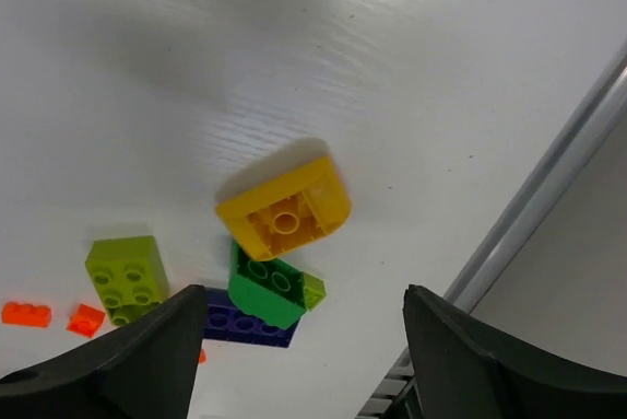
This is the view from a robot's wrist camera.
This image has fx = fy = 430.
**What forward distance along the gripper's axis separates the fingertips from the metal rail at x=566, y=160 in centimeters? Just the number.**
10.3

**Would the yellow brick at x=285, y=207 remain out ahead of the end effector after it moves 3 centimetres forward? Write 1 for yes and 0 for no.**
1

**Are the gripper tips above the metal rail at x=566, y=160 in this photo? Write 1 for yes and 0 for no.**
0

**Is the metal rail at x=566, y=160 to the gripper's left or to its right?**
right

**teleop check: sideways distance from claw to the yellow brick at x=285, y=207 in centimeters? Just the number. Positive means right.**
-0.9

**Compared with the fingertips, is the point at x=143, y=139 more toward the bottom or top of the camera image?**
top

